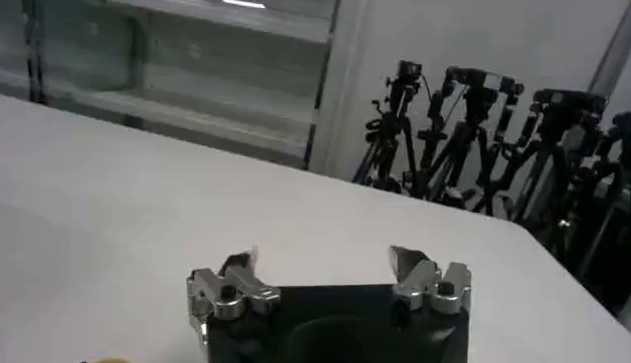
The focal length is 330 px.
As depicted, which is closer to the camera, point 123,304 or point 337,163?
point 123,304

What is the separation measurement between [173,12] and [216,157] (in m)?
0.724

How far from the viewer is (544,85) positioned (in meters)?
1.428

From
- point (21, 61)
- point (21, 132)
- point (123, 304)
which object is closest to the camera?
point (123, 304)

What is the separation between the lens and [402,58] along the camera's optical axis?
1.474 metres

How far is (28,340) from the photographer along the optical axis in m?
0.217

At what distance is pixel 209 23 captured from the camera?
1410 millimetres

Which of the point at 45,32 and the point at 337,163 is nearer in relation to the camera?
the point at 45,32

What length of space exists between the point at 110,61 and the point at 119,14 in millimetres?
191

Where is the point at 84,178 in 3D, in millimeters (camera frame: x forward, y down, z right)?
(447, -3, -312)

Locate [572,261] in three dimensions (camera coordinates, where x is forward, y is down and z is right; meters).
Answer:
(1.119, 0.274, 0.886)

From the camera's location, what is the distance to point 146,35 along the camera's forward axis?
1.474 metres

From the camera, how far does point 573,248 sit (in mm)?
1113

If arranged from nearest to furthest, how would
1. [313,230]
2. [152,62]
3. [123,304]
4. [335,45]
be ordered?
[123,304], [313,230], [335,45], [152,62]

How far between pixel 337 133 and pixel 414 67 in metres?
0.606

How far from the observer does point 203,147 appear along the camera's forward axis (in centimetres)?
66.9

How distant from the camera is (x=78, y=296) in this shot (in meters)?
0.260

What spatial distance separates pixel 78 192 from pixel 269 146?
0.714 m

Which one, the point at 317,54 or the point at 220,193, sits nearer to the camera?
the point at 220,193

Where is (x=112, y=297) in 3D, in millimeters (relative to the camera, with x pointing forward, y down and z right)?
(265, 93, -164)

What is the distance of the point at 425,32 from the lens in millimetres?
1437

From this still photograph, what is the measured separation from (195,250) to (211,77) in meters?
1.281

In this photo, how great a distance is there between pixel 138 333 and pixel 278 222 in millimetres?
228
